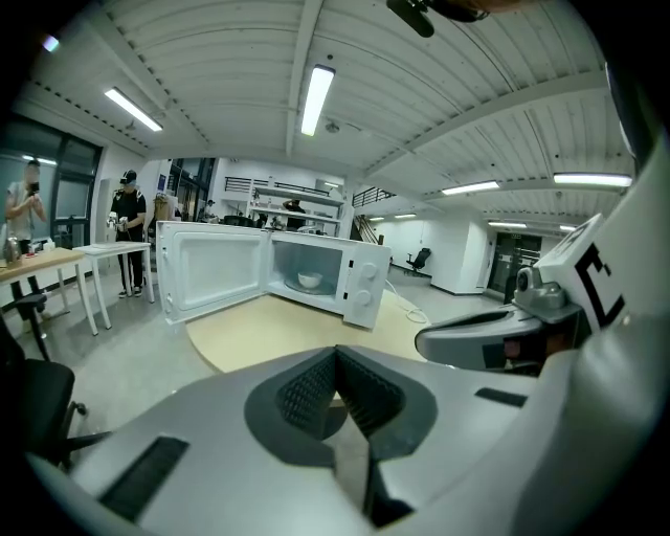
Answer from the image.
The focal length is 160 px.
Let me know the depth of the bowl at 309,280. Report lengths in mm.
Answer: Estimated at 590 mm.
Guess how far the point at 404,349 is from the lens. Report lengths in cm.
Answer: The point at 404,349 sits about 38.7 cm away.
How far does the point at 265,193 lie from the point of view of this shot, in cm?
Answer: Estimated at 284.0 cm.
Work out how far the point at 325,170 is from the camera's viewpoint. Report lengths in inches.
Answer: Around 130.3 in.
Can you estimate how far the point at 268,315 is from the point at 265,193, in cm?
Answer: 313.0 cm
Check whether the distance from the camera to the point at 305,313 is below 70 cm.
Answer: Yes.
